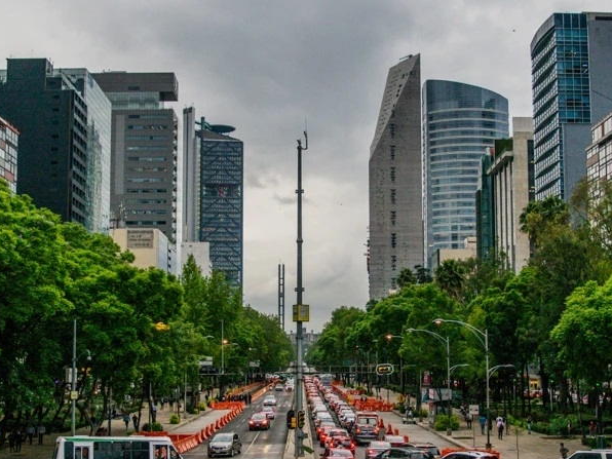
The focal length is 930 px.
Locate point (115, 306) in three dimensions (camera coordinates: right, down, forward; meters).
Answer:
(-11.86, 4.80, 57.58)

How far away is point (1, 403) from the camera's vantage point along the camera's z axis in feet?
211

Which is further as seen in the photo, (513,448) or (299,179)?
(513,448)

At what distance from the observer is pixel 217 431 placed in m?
73.7

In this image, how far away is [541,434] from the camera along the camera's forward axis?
247ft

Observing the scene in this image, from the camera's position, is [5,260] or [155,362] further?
[155,362]

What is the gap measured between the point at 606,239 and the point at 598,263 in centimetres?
984

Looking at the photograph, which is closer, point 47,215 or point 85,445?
point 85,445

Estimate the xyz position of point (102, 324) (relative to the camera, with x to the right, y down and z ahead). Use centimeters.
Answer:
(-1277, 599, 5791)

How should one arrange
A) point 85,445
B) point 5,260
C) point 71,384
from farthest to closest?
point 71,384 → point 5,260 → point 85,445

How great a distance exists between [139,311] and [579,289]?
1138 inches

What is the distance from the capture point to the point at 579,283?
7286cm

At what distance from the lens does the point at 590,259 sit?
73.9 metres

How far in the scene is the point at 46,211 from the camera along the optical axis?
55.0 meters

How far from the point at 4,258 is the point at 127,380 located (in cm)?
1708

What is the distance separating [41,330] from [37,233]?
25.6 ft

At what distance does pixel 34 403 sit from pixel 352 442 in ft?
75.0

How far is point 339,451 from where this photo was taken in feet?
157

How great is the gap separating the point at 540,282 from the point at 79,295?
134 feet

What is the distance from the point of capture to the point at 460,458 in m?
45.3

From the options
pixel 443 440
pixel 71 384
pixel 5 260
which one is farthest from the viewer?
pixel 443 440

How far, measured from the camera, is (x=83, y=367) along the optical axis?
193ft

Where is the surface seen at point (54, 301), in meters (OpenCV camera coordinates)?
(-13.68, 3.92, 50.35)
